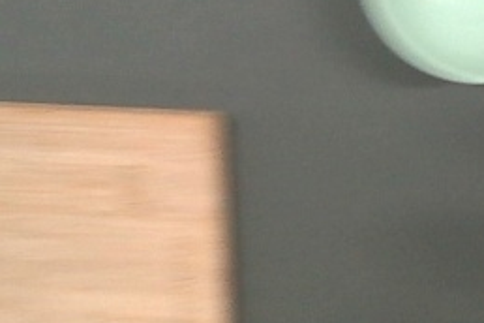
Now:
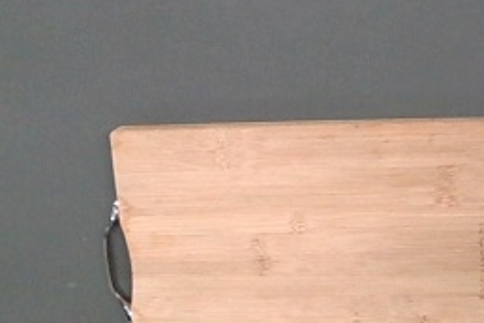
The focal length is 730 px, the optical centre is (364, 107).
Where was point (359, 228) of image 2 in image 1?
[35, 232]
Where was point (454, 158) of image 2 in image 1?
[140, 156]
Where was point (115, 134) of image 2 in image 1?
out of view
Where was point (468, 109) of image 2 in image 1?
[161, 98]
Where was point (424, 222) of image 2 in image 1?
[109, 230]
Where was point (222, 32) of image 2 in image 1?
out of view
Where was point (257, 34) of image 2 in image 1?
out of view
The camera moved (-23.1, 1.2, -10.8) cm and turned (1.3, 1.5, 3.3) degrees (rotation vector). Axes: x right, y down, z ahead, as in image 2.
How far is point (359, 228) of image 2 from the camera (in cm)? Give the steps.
Same point in image 1: (35, 232)
Lens distortion: small
With the camera's turn undone = (35, 232) rotated by (-1.3, -1.5, -3.3) degrees = (19, 270)
Shift in x = 19 − 359 = -340 px
Pixels from centre = 19 − 364 = -345 px
Depth = (focal length × move right − pixels from centre × move ahead) ÷ shift = (730 × (-23.1) − (-345) × (-10.8)) ÷ (-340) = (-16863 − 3726) ÷ (-340) = -20589 ÷ (-340) = 60.6 cm
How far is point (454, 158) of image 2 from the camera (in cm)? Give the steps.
Same point in image 1: (140, 156)
Lens distortion: small
With the camera's turn undone = (140, 156) rotated by (-1.3, -1.5, -3.3) degrees = (122, 187)
Shift in x = 122 − 454 = -332 px
Pixels from centre = 122 − 364 = -242 px
Depth = (focal length × move right − pixels from centre × move ahead) ÷ shift = (730 × (-23.1) − (-242) × (-10.8)) ÷ (-332) = (-16863 − 2613.6) ÷ (-332) = -19476.6 ÷ (-332) = 58.7 cm
